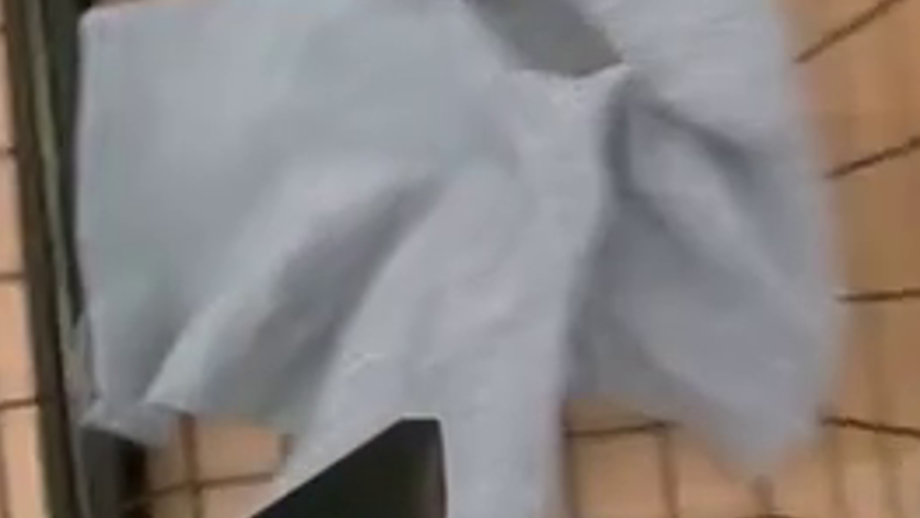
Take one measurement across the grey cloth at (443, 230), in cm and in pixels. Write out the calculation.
Actual span ≈ 18.7 cm
Endpoints: (82, 318), (816, 140)
Span in the image = sqrt((816 - 82)^2 + (318 - 140)^2) = 755 px
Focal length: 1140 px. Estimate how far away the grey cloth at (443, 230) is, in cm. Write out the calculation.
Depth = focal length * actual span / span in the image = 1140 * 18.7 / 755 = 28.2 cm
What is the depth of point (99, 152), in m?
0.296
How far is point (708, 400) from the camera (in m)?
0.294
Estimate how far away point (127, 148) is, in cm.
29.8
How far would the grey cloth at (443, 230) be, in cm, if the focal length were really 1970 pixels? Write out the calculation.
Depth = focal length * actual span / span in the image = 1970 * 18.7 / 755 = 48.8 cm
